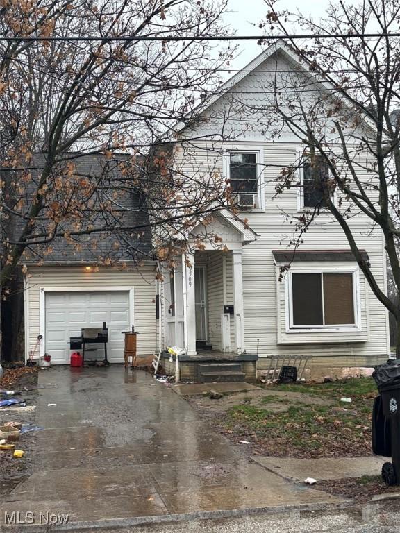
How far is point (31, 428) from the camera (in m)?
9.289
